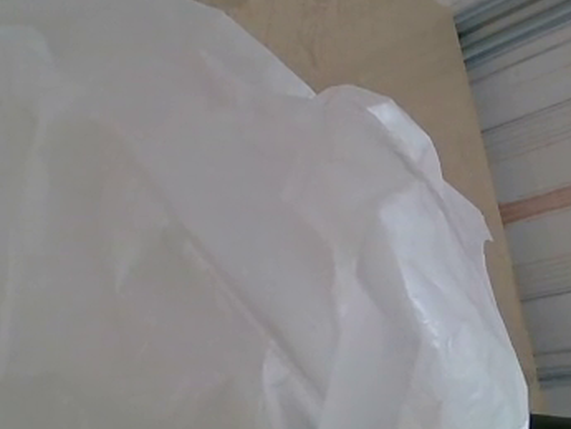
If I drew a straight line from the spot at pixel <70, 214> to the spot at pixel <472, 130>, how long would it be in meters? Round it.
0.62 meters
I want the depth gap: how far behind the spot at pixel <60, 164> is the spot at pixel <548, 409> in meters? Round it.
0.52 meters
Checking: how far is the spot at pixel <71, 146> from my camera right now in meters? Round it.
0.32 meters
From the camera's viewpoint, is the spot at pixel <70, 214> closer in than the spot at pixel <472, 130>? Return a boolean.
true
Does the spot at pixel <40, 262> sit beyond the 0.2 meters mark from the camera? Return a boolean.
true
For this image, determine the depth of the spot at pixel <508, 183>. (Unit: meters) Round it.
0.88 meters
The spot at pixel <548, 409> to the spot at pixel <508, 183>, how far in meters? Round it.
0.30 meters
